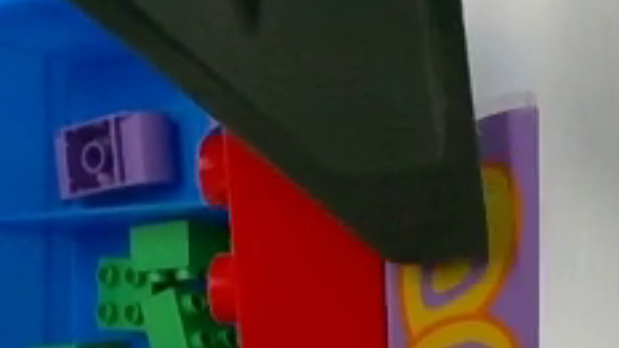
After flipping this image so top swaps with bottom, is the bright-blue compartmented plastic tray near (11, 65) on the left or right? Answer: Left
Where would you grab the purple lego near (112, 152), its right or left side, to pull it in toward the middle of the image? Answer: Right
